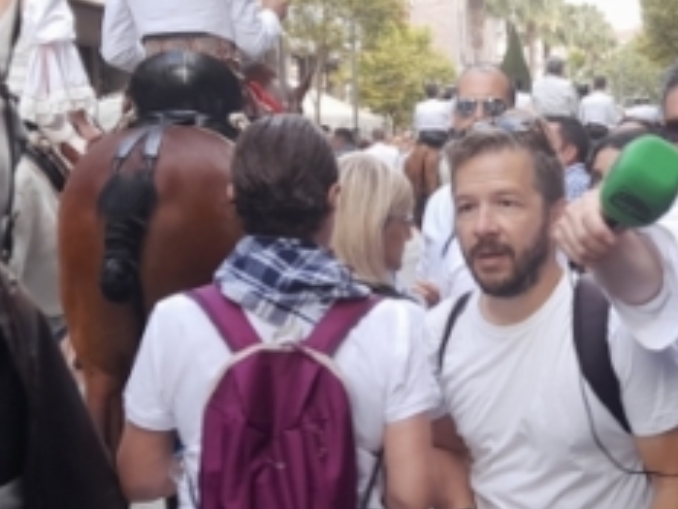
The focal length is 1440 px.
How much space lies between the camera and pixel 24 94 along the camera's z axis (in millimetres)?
6997

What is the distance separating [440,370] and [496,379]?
0.15 meters

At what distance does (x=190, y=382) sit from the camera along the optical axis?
10.5ft

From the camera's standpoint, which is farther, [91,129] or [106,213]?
[91,129]

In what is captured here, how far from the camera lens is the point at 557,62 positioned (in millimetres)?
18433

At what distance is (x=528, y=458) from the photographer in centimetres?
318

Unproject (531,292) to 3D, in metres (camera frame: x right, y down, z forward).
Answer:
(0.44, 0.09, 3.25)

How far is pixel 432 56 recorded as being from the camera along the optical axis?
175ft

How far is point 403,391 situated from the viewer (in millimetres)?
3134

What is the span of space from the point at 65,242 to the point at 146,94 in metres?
0.71

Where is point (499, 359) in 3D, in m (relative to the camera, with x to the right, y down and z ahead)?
(0.37, 0.24, 3.25)

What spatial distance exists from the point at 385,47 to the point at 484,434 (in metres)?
41.6

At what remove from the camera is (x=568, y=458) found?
124 inches

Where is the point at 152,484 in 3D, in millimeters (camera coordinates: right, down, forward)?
(-426, 531, 3346)

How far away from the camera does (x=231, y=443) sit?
303cm

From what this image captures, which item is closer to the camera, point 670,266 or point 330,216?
point 670,266

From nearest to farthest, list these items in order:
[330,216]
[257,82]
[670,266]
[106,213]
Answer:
1. [670,266]
2. [330,216]
3. [106,213]
4. [257,82]

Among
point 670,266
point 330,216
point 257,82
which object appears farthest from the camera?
point 257,82

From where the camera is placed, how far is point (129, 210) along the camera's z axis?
567 cm

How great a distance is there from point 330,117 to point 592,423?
37.7 meters

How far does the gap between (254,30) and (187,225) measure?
4.43 feet

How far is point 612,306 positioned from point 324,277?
2.14ft
